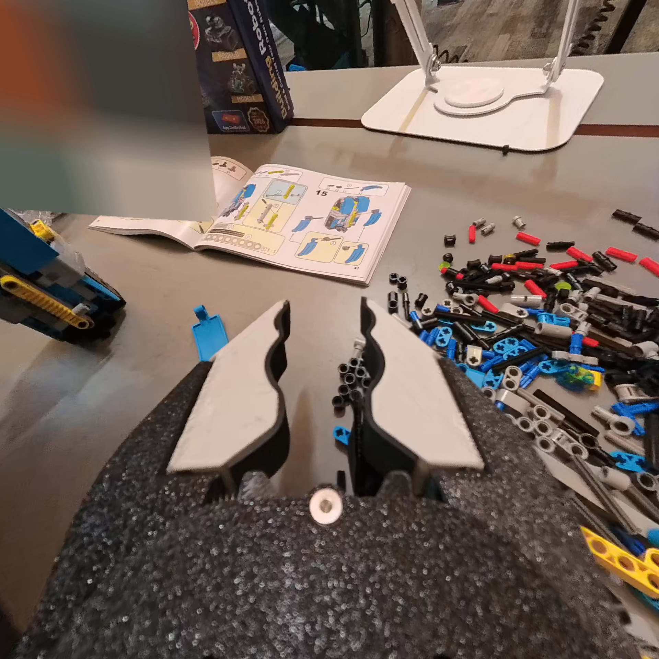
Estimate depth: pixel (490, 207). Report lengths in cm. 23.8 centimeters.
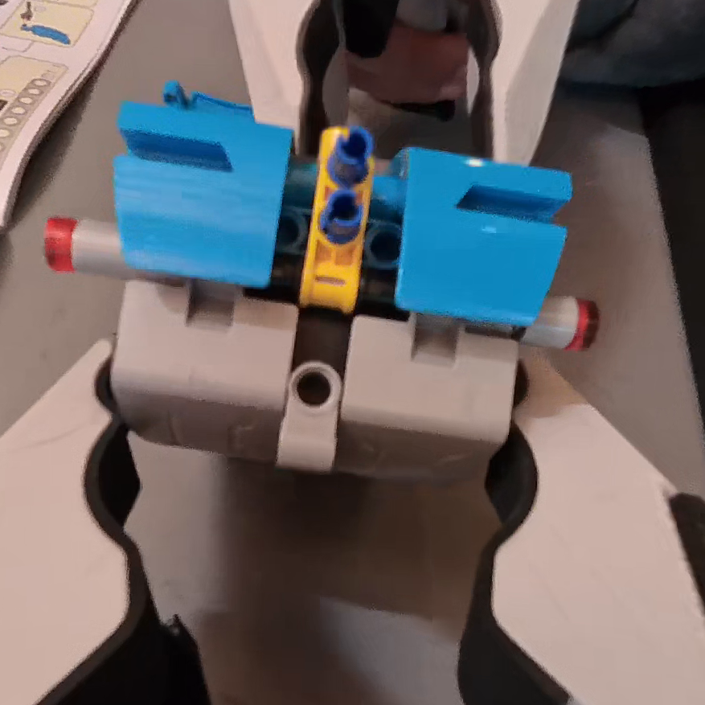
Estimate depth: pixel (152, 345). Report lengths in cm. 9.4 centimeters.
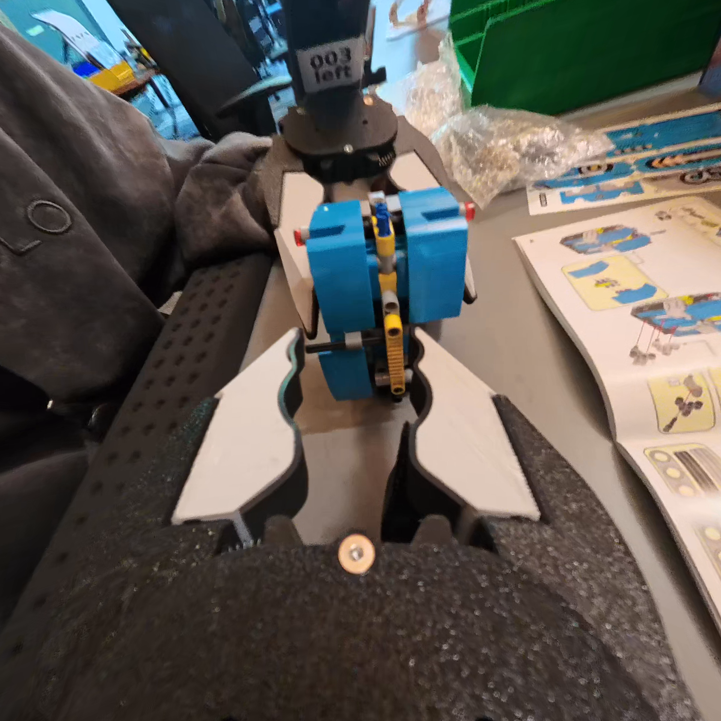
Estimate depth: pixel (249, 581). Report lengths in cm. 4.8 centimeters.
